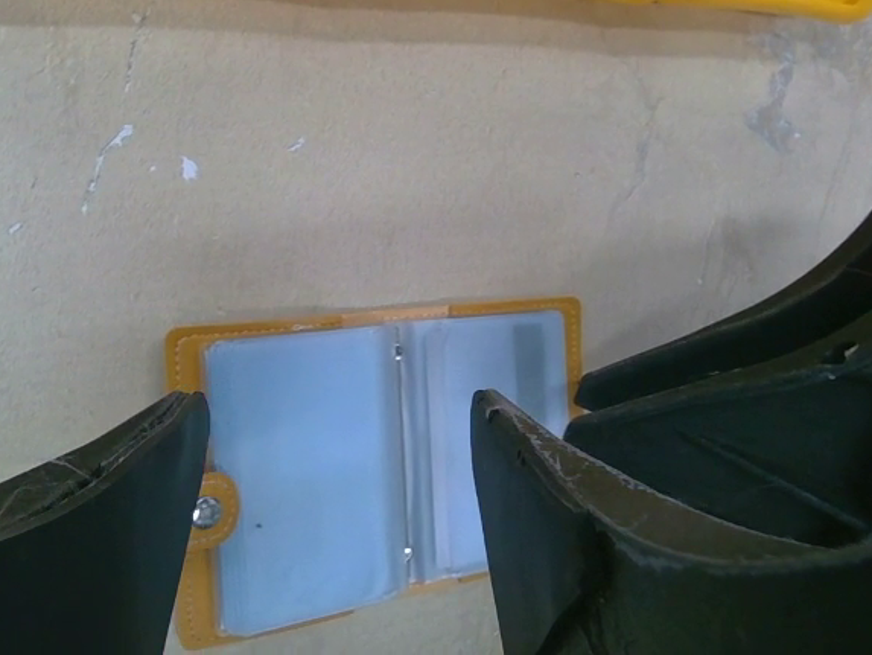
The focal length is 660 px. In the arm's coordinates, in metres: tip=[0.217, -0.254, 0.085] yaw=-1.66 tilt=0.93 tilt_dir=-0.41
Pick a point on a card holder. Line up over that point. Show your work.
Card holder: at (340, 389)
Going straight down, the gripper lands at: (270, 382)
Error right in the image ≈ 0.024 m
Error up in the image ≈ -0.004 m
Image right, in the arm's axes = (cos(yaw), sin(yaw)) = (cos(-1.66), sin(-1.66)) = (-0.089, -0.996)
Image up, in the arm's axes = (-sin(yaw), cos(yaw)) = (0.996, -0.089)
Move = error right × image right + error up × image up = 0.024 × (-0.089, -0.996) + (-0.004) × (0.996, -0.089) = (-0.006, -0.024) m
Target = tip + move = (0.217, -0.254) + (-0.006, -0.024) = (0.211, -0.278) m
Distance to move = √((-0.006)² + (-0.024)²) = 0.025 m
Lined up already (within 0.02 m)? 0.025 ≥ 0.02, so no
